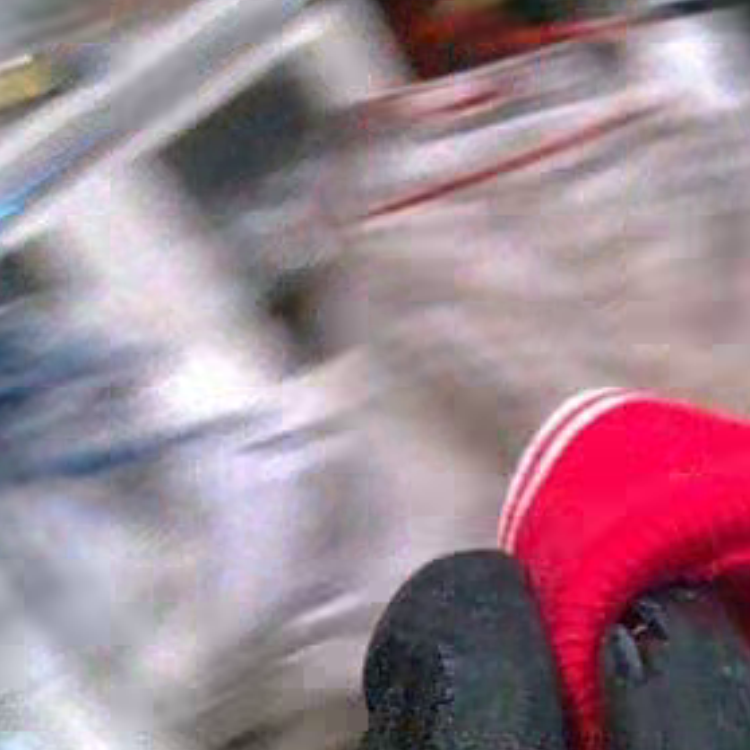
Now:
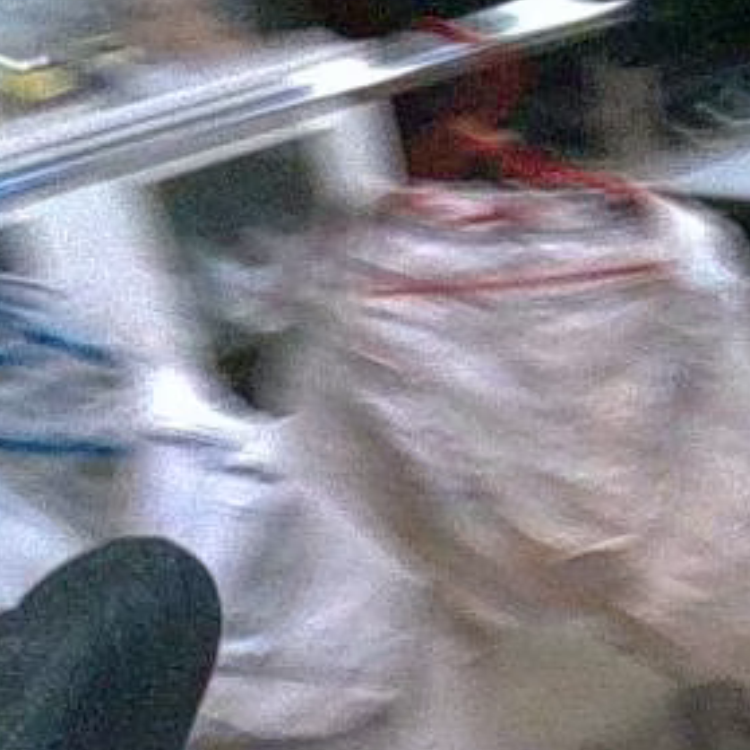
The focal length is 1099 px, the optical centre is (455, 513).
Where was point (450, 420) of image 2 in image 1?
[491, 325]
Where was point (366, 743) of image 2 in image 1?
hidden
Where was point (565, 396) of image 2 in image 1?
[602, 270]
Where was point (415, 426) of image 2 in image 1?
[458, 340]
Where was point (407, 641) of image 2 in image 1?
hidden
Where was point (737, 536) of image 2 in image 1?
out of view
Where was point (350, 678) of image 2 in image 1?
hidden
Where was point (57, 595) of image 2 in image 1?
on the gripper
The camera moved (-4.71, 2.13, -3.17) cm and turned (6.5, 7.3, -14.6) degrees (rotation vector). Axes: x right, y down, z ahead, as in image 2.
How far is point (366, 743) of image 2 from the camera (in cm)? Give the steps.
In image 1: hidden, so can't triangulate
Depth by eye ≈ 76.9 cm
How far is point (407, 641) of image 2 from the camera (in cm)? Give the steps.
In image 1: hidden, so can't triangulate
Depth by eye ≈ 71.6 cm
